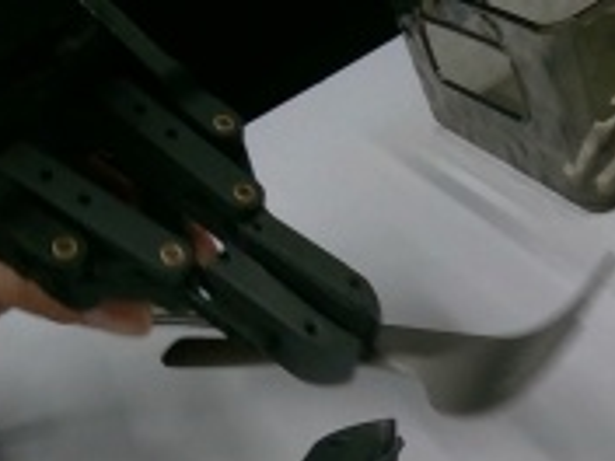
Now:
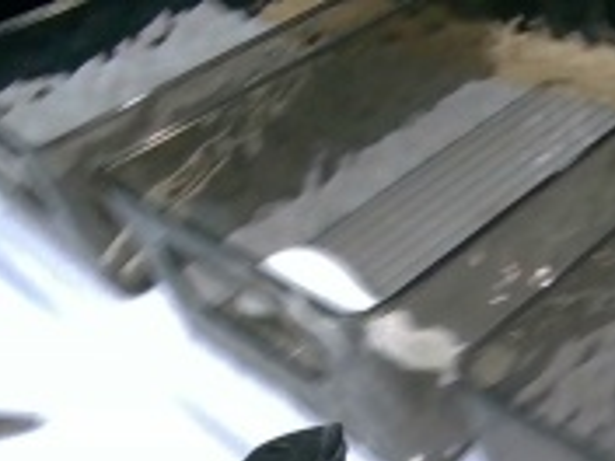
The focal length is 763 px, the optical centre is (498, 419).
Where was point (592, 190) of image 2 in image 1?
out of view
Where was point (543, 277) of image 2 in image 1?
out of view
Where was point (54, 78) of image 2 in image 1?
out of view
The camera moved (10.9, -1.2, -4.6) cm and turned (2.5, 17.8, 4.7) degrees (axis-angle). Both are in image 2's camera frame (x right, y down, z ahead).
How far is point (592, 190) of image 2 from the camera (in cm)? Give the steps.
In image 1: out of view, so can't triangulate
Depth by eye ≈ 24.6 cm
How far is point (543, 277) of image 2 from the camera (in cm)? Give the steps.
In image 1: out of view, so can't triangulate
Depth by eye ≈ 24.7 cm
